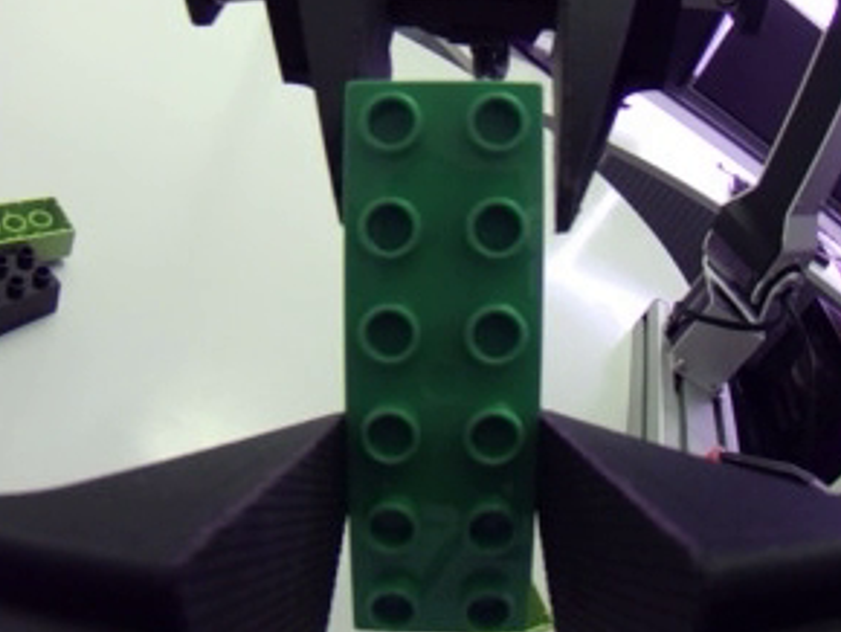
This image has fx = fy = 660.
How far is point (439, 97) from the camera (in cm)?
10.4
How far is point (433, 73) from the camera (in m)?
0.965
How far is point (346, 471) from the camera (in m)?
0.106
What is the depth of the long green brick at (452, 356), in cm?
10.9
